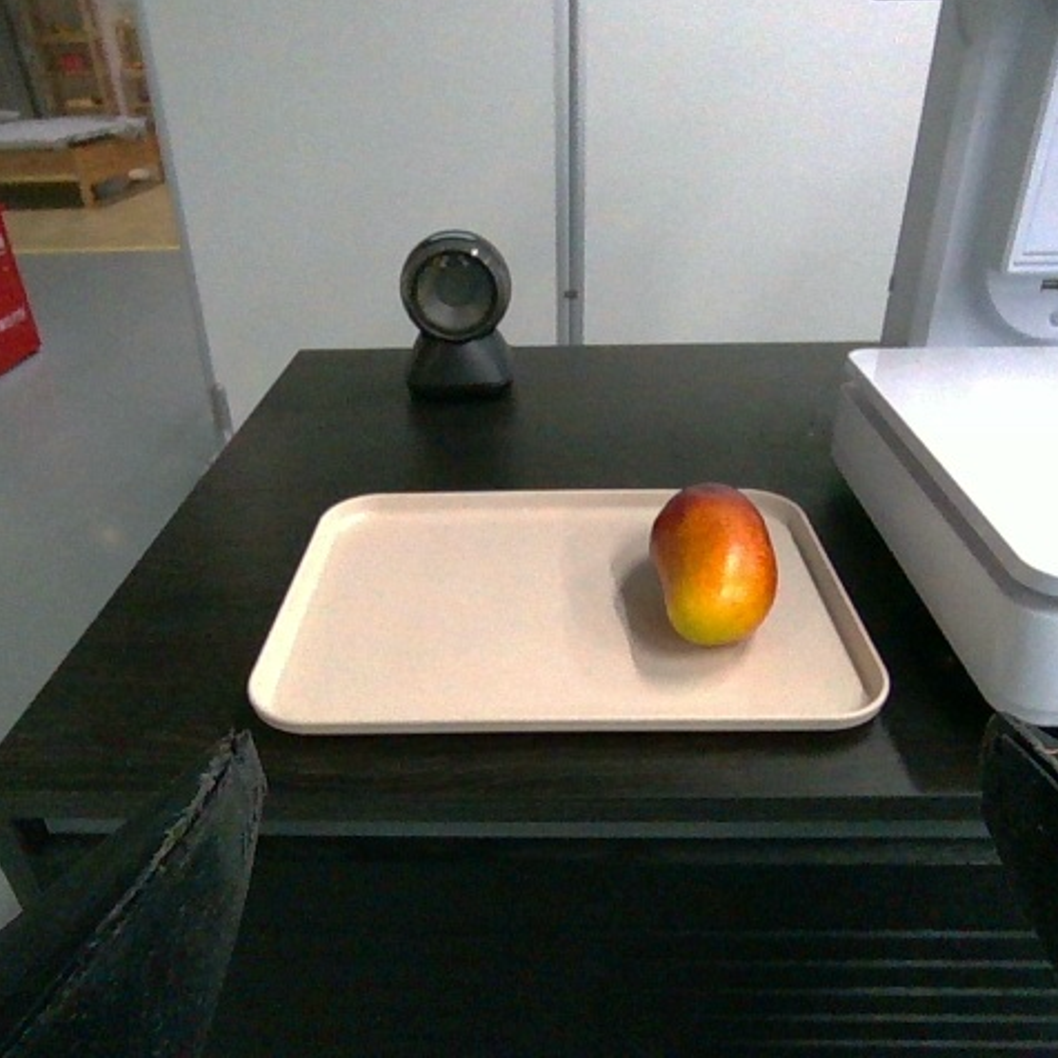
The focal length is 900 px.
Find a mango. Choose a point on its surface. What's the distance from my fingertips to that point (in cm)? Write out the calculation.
Where the fingertips would meet: pixel (614, 746), depth ≈ 10.0 cm
Mango: pixel (712, 563), depth ≈ 43.6 cm
Ahead = object depth - fingertip depth = 43.6 - 10.0 = 33.6 cm
Right of the fingertips ≈ 7.7 cm
Down from the fingertips ≈ -1.3 cm
Straight-line distance = √(ahead² + right² + down²) = √(33.6² + 7.7² + (-1.3)²) = 34.5 cm
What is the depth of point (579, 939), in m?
0.416
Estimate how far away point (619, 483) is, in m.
0.624
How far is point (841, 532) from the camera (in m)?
0.553
